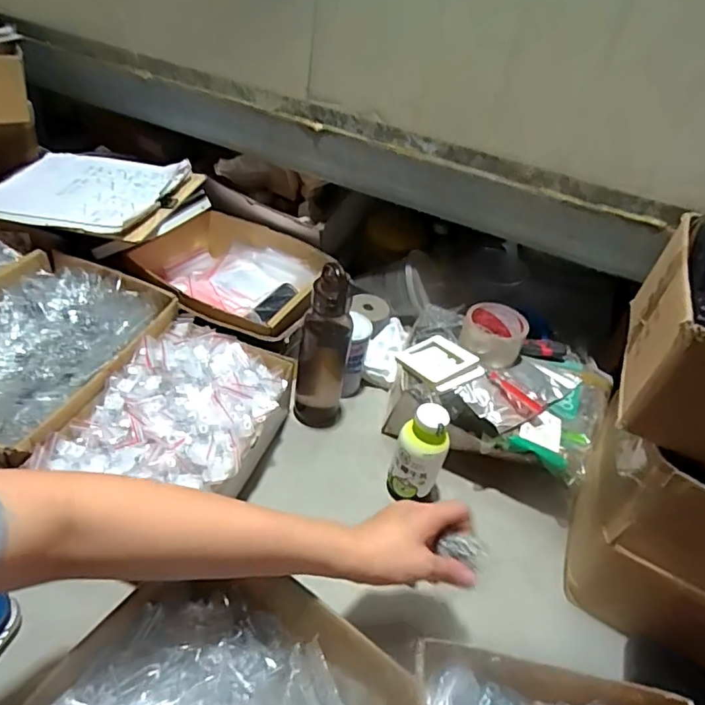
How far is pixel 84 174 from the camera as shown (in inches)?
32.14

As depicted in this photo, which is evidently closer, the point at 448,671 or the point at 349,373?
the point at 448,671

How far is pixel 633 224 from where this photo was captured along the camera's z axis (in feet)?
2.180

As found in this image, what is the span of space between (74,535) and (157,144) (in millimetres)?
792

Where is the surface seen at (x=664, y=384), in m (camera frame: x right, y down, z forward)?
(0.260, 0.027, 0.456)

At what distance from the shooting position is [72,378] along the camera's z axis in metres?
0.618

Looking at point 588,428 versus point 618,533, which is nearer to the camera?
point 618,533

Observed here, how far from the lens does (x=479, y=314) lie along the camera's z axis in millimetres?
782

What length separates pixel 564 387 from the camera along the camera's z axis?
75.3cm

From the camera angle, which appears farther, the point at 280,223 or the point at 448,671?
the point at 280,223

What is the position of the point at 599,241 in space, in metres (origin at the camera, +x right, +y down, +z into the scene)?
(0.316, -0.142, 0.693)

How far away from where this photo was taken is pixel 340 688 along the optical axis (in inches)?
18.10

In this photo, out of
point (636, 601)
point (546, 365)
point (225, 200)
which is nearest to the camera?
point (636, 601)

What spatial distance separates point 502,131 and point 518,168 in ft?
0.253

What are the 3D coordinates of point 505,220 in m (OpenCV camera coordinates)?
(0.208, -0.181, 0.729)

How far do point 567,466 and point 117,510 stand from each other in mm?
523

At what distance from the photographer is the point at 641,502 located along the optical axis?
0.513 metres

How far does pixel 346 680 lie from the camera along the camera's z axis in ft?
1.507

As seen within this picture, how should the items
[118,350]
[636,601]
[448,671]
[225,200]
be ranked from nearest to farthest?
[448,671] < [636,601] < [118,350] < [225,200]

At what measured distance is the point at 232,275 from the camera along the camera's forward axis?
2.916 ft

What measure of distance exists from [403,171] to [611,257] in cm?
29.5

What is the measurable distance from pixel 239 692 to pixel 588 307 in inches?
38.59

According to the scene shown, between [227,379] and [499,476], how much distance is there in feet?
1.315
